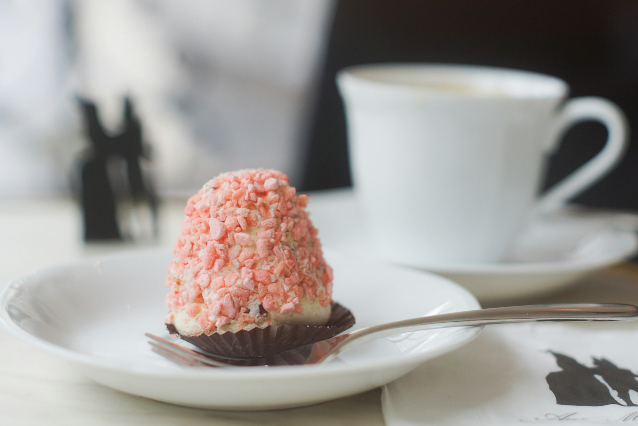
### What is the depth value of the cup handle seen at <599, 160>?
343 millimetres

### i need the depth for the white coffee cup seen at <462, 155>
313 millimetres

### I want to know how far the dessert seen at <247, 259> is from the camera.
237 millimetres

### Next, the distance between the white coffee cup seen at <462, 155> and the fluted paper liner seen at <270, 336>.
117 millimetres

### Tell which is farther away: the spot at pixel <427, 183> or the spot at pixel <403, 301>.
the spot at pixel <427, 183>

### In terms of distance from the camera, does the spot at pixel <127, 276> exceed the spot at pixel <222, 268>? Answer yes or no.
yes

